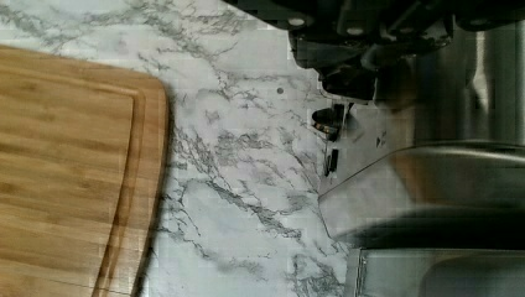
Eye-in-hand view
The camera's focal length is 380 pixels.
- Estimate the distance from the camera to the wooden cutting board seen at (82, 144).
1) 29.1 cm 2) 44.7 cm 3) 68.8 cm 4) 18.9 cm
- 1)
